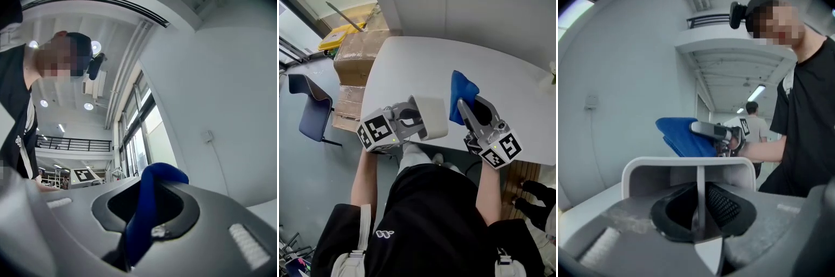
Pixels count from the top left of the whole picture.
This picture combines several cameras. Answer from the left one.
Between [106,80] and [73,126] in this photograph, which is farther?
[73,126]

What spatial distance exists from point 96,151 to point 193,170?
16.095 ft

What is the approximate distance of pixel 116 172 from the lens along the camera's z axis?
2808mm

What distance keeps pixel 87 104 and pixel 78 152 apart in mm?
2604

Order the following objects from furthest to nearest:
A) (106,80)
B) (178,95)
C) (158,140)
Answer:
(106,80)
(158,140)
(178,95)

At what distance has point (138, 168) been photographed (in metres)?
2.15

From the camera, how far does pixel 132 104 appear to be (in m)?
3.19

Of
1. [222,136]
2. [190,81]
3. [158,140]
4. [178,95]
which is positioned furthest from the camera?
[158,140]

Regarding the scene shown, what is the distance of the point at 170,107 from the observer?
86.4 cm

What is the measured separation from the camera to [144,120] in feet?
6.79

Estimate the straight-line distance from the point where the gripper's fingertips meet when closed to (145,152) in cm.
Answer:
179.5

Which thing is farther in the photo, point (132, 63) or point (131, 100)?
point (131, 100)

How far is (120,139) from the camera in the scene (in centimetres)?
430.3

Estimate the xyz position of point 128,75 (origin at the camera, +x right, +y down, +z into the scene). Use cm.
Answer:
(-40.7, -236.1, 264.6)

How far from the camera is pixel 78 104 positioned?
3940mm

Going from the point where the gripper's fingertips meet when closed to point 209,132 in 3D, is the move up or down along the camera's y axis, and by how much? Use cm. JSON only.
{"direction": "up", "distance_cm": 9.3}

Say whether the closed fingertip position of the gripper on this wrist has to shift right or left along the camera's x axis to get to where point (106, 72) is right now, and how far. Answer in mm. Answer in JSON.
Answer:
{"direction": "left", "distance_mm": 1420}

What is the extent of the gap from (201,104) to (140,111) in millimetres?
1601

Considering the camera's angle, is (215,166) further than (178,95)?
No

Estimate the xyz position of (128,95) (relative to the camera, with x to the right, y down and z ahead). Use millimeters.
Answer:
(-471, -1895, 3391)

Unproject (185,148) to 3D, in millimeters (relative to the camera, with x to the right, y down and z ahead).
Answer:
(427, 99, 677)

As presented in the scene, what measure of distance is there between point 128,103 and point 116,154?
2.52 m

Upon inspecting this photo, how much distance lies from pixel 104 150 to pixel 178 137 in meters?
4.80

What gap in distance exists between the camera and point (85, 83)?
2845mm

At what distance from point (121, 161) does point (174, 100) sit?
3693 mm

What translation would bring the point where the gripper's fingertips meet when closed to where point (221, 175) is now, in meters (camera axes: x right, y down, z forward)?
(0.555, 0.212, 0.268)

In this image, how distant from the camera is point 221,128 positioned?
1.320 ft
